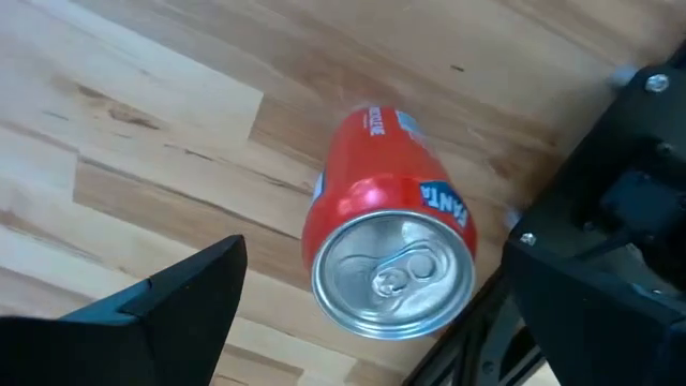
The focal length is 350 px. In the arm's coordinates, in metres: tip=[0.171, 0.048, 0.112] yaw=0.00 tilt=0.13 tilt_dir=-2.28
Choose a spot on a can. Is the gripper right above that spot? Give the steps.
Can: at (388, 249)
Where the gripper would land: (383, 235)
Error right in the image ≈ 0.002 m
Error up in the image ≈ -0.005 m
Image right, in the arm's axes = (cos(yaw), sin(yaw)) = (cos(0.00), sin(0.00)) = (1.000, 0.000)
Image up, in the arm's axes = (-sin(yaw), cos(yaw)) = (0.000, 1.000)
Move = error right × image right + error up × image up = 0.002 × (1.000, 0.000) + (-0.005) × (0.000, 1.000) = (0.002, -0.005) m
Target = tip + move = (0.171, 0.048) + (0.002, -0.005) = (0.173, 0.043) m
Length of the move = √(0.002² + (-0.005)²) = 0.005 m
Lined up (within 0.02 m)? 0.005 < 0.02, so yes
